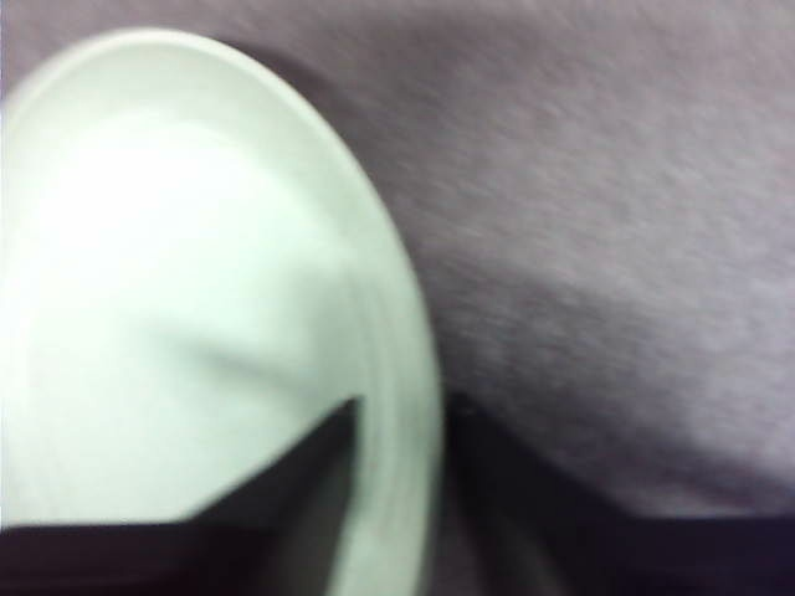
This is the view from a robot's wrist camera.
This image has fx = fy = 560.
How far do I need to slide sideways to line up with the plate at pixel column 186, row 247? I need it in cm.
left 6.1 cm
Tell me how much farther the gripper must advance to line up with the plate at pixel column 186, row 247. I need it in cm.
approx. 3.7 cm
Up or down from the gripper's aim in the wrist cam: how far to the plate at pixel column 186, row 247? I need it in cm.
up 3.0 cm
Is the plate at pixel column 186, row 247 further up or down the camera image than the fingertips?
up
